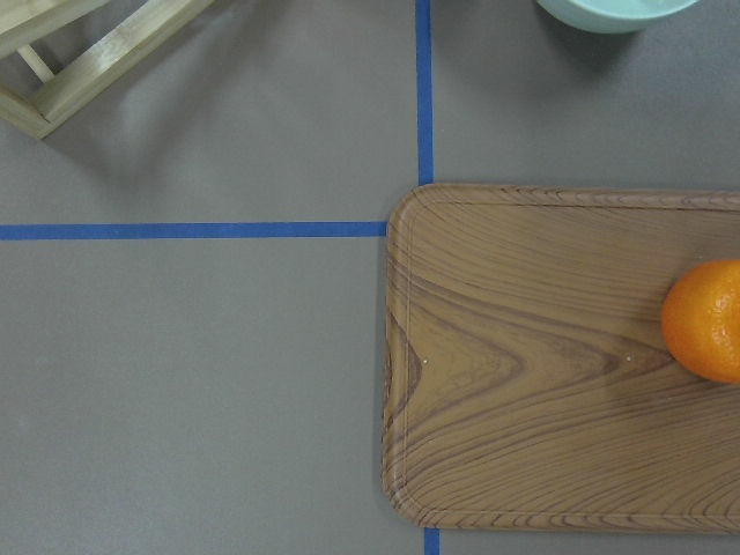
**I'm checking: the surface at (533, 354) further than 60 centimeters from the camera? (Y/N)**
N

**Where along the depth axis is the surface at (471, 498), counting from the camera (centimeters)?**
33.3

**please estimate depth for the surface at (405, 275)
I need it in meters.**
0.343

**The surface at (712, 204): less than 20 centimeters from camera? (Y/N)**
N

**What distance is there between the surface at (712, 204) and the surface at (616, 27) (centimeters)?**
12.7

